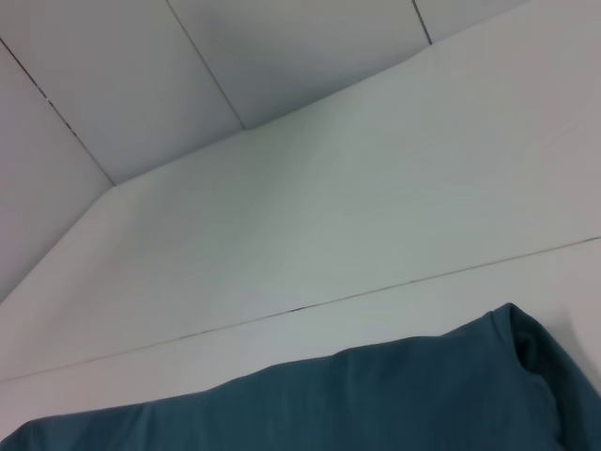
Estimate the distance from the camera to the point at (585, 41). Round it.
About 66 cm from the camera.
Estimate how far from the lens the point at (146, 287) is. Round it.
About 74 cm.
How far is the point at (71, 202) from where the picture was taken? Round it.
The camera is 121 cm from the point at (71, 202).
